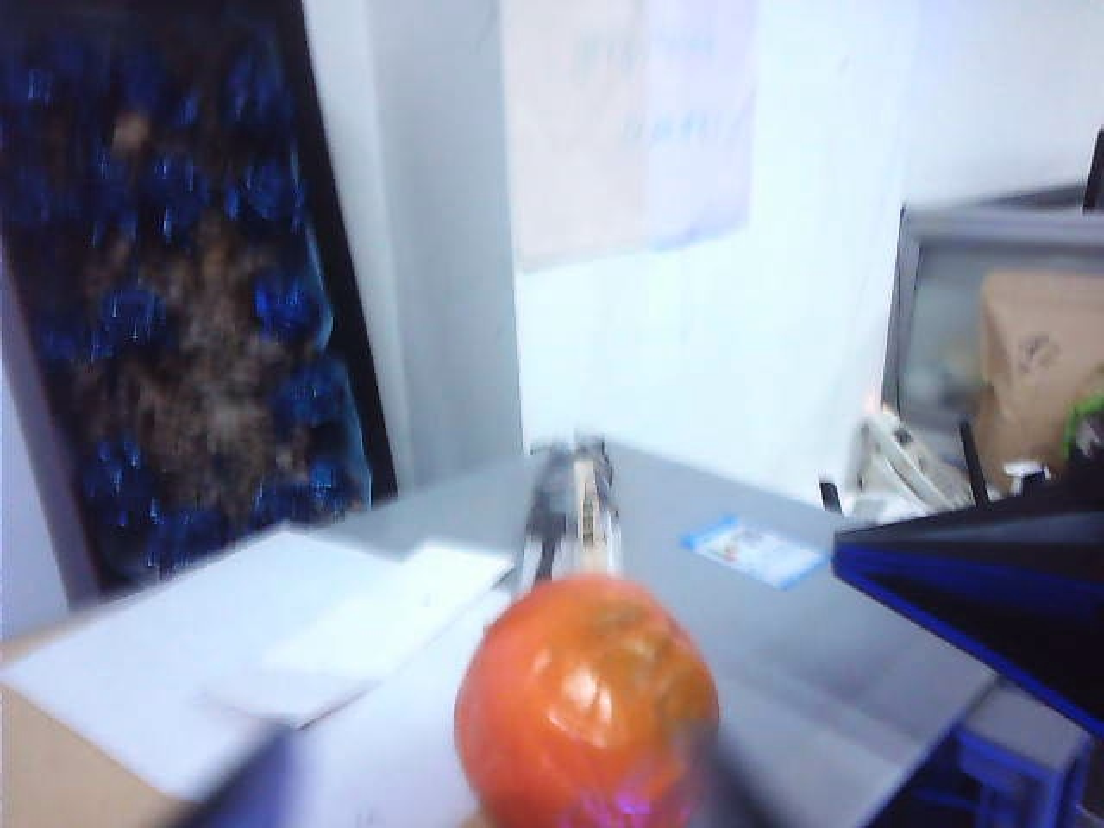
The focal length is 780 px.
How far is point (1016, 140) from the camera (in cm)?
143.7
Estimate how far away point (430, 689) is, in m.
0.30
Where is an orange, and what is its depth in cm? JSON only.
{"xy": [587, 699], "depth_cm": 20.1}
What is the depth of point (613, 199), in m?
0.65
